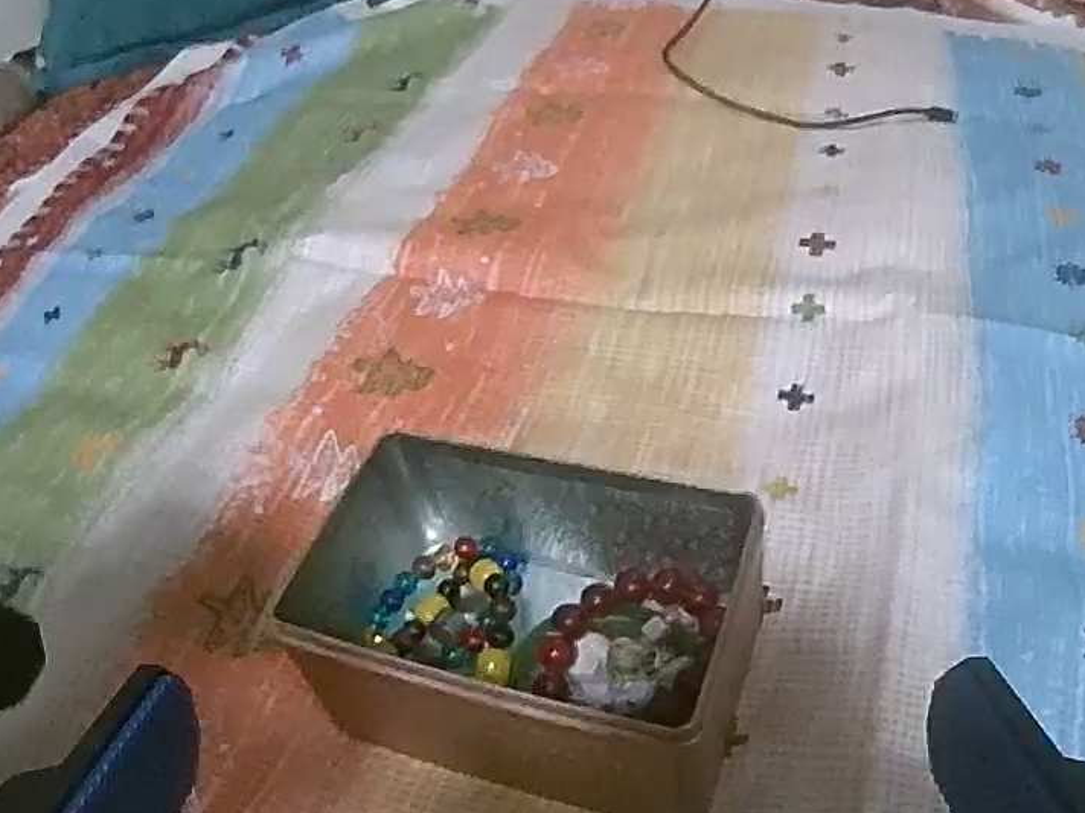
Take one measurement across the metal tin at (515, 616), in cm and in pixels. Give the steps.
Actual span: about 11.0 cm
Opposite edges: (473, 775), (557, 463)
Apparent span = sqrt((557 - 473)^2 + (775 - 463)^2) = 323 px
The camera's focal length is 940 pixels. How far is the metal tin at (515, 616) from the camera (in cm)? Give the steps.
Depth = focal length * actual span / apparent span = 940 * 11.0 / 323 = 32.0 cm
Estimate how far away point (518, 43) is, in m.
0.712
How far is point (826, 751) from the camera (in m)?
0.291
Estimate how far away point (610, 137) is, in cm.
59.3
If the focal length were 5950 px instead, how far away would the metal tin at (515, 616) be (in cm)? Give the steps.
Depth = focal length * actual span / apparent span = 5950 * 11.0 / 323 = 202.6 cm
